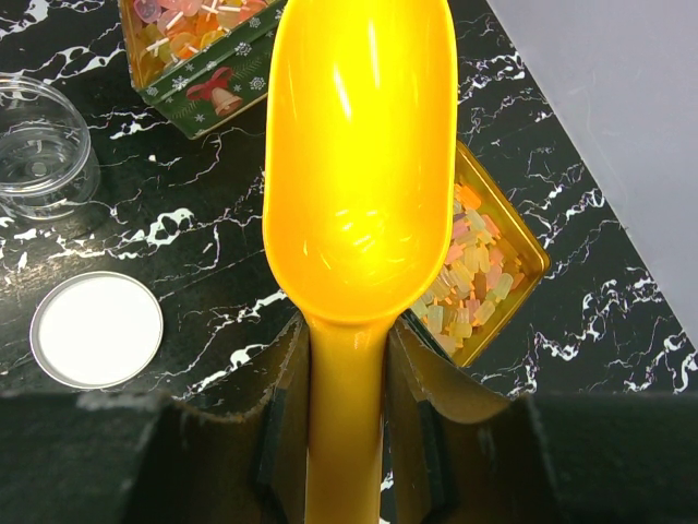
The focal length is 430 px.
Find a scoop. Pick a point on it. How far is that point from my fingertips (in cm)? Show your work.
Where the fingertips would meet: at (348, 322), depth ≈ 14.9 cm
Scoop: at (364, 76), depth ≈ 13.2 cm
Ahead = object depth - fingertip depth = 13.2 - 14.9 = -1.7 cm
Right of the fingertips ≈ 0.5 cm
Down from the fingertips ≈ -7.8 cm
Straight-line distance = √(ahead² + right² + down²) = √((-1.7)² + 0.5² + (-7.8)²) = 8.0 cm
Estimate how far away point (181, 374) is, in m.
0.334
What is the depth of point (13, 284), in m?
0.307
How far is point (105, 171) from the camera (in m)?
0.349
